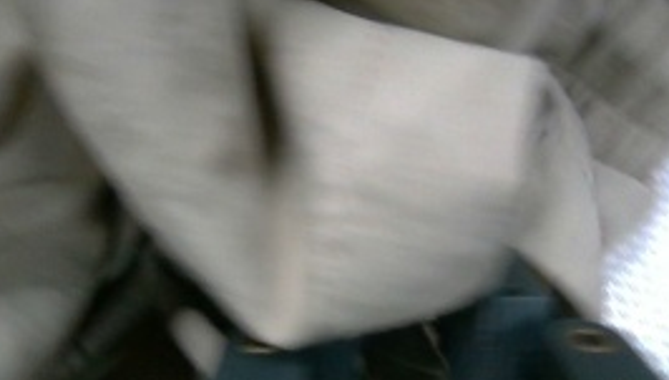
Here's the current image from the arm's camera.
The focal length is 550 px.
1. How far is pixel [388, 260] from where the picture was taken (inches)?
Close to 2.7in.
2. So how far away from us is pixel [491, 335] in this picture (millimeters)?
The camera is 73mm from pixel [491, 335].
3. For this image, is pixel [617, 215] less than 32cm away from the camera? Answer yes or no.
Yes.
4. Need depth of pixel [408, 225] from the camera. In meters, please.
The camera is 0.069m from pixel [408, 225].
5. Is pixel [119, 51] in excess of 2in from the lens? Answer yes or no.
Yes.
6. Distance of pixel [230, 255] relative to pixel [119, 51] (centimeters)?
Close to 2.9cm.
